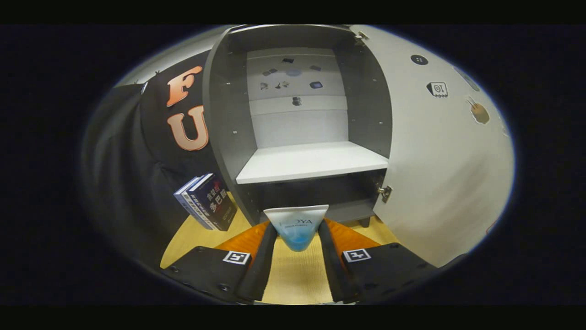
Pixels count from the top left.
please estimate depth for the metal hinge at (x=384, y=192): ~361 millimetres.
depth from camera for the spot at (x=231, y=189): ~286 millimetres.
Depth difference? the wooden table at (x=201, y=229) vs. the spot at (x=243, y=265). ~424 millimetres.
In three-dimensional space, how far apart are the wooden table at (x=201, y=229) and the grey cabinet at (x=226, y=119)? ~518 millimetres.
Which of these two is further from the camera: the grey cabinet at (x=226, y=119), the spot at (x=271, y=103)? The spot at (x=271, y=103).
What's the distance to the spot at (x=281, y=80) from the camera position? ~467 millimetres.
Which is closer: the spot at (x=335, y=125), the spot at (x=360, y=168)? The spot at (x=360, y=168).
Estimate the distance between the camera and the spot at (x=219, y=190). ~490 millimetres.
